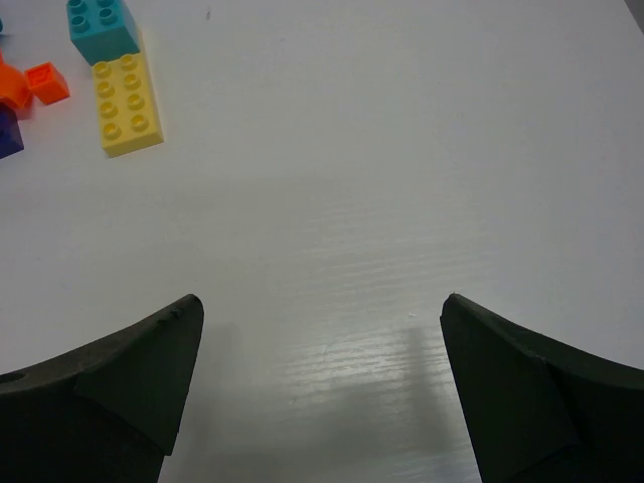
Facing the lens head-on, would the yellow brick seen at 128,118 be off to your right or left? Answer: right
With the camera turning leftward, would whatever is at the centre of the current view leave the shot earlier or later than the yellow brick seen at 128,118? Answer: earlier
